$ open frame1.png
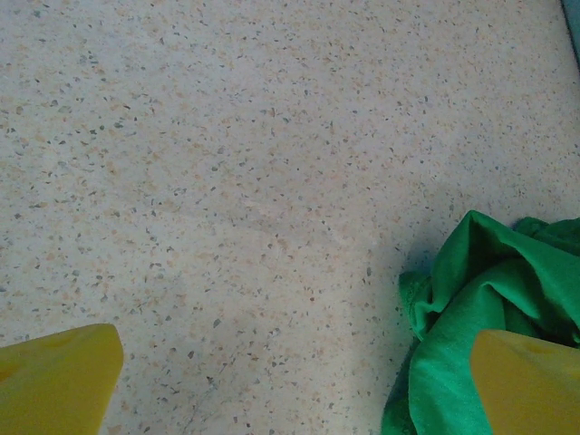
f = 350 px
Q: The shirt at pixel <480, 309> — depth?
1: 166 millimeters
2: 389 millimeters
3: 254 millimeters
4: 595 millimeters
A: 1: 166 millimeters
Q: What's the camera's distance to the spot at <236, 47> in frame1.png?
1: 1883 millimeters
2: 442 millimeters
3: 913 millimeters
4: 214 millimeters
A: 4: 214 millimeters
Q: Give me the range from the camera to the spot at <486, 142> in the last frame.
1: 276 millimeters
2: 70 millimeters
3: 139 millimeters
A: 1: 276 millimeters
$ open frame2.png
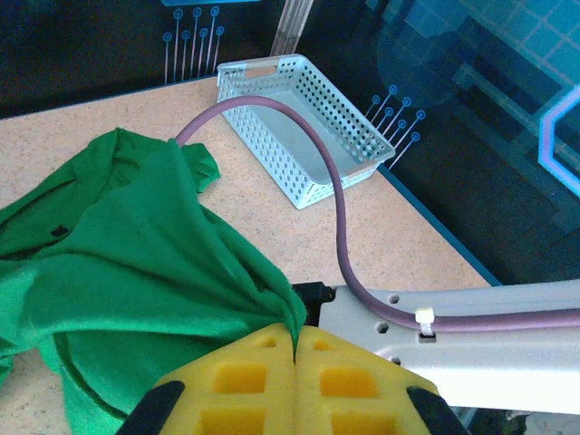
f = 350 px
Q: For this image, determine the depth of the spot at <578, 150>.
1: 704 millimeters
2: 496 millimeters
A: 2: 496 millimeters
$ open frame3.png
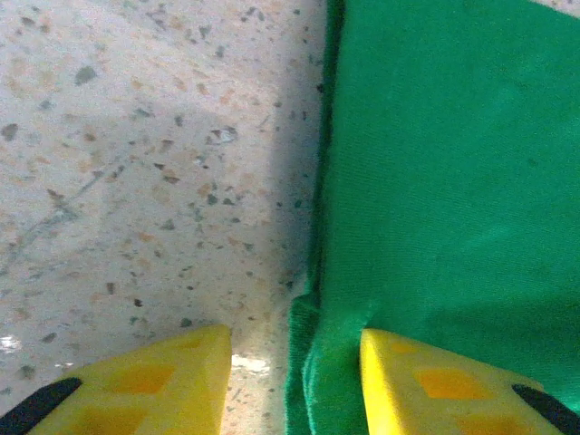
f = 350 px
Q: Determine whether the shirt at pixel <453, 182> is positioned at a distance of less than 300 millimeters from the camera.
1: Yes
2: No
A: 1: Yes
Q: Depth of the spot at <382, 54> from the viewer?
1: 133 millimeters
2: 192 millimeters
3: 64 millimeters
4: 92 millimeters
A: 4: 92 millimeters
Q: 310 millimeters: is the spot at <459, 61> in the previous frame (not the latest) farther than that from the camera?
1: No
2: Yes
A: 2: Yes
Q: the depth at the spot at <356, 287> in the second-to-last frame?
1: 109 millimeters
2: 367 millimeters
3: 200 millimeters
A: 3: 200 millimeters
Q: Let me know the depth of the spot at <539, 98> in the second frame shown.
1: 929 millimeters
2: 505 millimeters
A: 2: 505 millimeters
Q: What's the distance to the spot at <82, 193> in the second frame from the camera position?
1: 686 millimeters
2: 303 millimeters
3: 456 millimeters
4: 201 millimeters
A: 3: 456 millimeters
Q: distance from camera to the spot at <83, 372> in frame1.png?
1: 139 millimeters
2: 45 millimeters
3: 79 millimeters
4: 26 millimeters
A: 3: 79 millimeters
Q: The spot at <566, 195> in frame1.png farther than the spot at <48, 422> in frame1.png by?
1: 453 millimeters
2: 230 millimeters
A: 2: 230 millimeters
